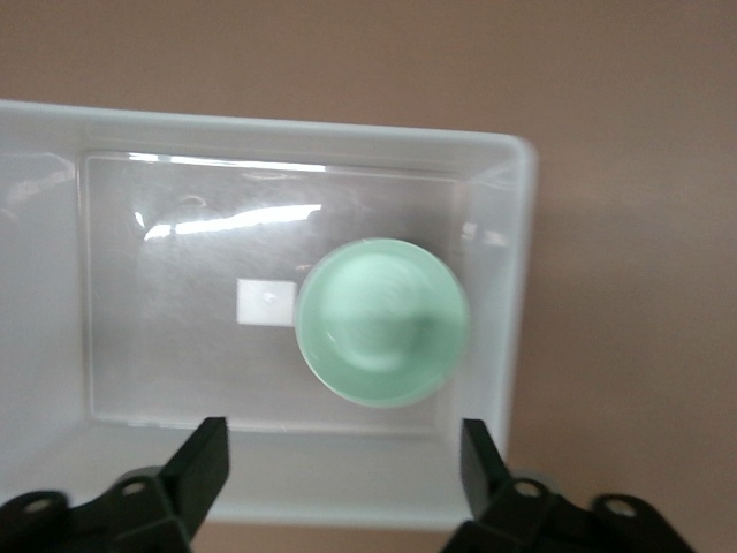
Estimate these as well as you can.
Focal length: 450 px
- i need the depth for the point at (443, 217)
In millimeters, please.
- 353 mm
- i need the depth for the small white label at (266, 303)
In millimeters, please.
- 356 mm
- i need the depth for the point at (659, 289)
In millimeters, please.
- 367 mm
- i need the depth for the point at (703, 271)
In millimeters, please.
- 366 mm
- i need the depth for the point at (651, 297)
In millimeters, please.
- 368 mm
